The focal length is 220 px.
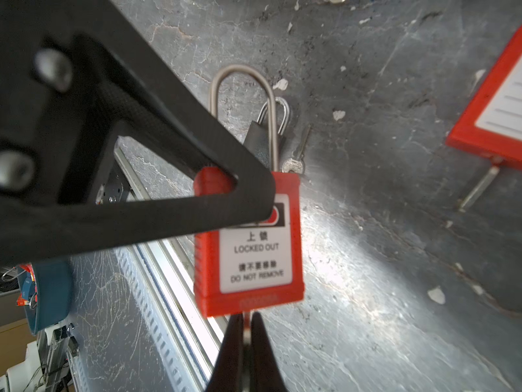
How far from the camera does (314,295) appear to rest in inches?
6.43

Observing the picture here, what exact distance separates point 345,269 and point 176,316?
0.21m

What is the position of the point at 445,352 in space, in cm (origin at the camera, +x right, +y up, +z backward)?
(9.8, -7.8, -12.5)

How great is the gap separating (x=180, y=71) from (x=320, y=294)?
24.8 centimetres

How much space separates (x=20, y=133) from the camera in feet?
0.12

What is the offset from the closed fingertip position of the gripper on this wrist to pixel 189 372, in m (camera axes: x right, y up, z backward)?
(-0.074, -0.138, -0.152)

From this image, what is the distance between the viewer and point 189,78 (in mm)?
231

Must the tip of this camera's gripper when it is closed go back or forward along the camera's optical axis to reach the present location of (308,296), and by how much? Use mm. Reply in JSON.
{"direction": "forward", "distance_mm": 72}

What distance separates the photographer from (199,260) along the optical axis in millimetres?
70

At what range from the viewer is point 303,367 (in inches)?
6.72

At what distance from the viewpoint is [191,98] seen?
6.1cm

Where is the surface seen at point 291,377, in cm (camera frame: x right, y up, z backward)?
(2.4, -13.4, -17.6)

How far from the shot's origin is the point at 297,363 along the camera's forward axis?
0.17 metres

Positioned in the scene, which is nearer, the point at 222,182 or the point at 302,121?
the point at 222,182

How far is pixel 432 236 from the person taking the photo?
0.412 feet

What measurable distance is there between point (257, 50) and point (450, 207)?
0.17 metres

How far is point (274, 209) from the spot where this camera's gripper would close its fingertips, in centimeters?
4.9

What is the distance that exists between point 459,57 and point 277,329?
0.20 meters

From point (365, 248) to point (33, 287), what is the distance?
0.70 meters

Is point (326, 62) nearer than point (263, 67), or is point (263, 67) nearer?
point (326, 62)

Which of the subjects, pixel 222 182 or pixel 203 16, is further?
pixel 203 16

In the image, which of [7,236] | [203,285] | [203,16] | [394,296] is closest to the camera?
[7,236]

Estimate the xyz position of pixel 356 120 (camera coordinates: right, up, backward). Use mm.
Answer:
(59, 45, -144)

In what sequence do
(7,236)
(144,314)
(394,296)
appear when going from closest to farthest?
(7,236) < (394,296) < (144,314)

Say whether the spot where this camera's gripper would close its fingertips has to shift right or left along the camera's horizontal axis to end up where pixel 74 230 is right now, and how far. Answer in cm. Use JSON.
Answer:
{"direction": "left", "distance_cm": 2.9}

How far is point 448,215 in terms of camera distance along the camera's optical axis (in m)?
0.12
